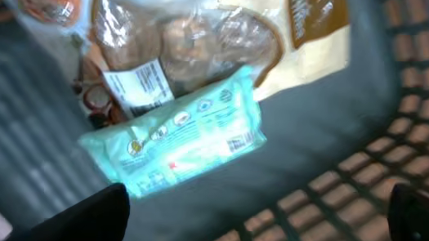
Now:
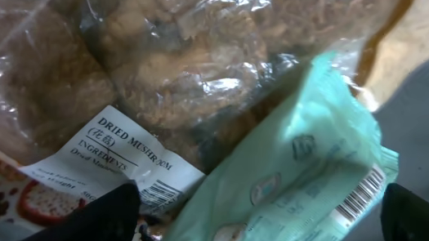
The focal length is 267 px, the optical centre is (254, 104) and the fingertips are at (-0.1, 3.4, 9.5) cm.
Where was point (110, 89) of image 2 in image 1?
[159, 53]
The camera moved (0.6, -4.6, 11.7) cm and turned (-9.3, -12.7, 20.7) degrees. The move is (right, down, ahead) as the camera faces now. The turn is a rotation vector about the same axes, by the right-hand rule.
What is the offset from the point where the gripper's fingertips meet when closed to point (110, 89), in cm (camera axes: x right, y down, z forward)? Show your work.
In image 1: (159, 53)
Lens distortion: small
Without the rotation = (159, 53) rotated by (9.3, 12.7, -20.7) degrees = (200, 38)
Disparity in x = 200 − 110 = 90 px
Pixels from centre = 200 − 254 = -54 px
Depth = (focal length × move right − pixels from centre × move ahead) / disparity = (267 × 0.6 − (-54) × 11.7) / 90 = (160.2 − (-631.8)) / 90 = 792 / 90 = 8.8 cm
Right of the camera = (x − centre x) × depth / focal length = (110 − 254) × 8.8 / 267 = -4.7 cm
Down from the camera = (y − centre y) × depth / focal length = (89 − 104) × 8.8 / 267 = -0.5 cm
From the fingertips = (right, down, depth) − fingertips = (-4.7, -0.5, 8.8) − (-0.1, 3.4, 9.5) = (-4.6, -3.9, -0.7) cm
Between the fingers? no
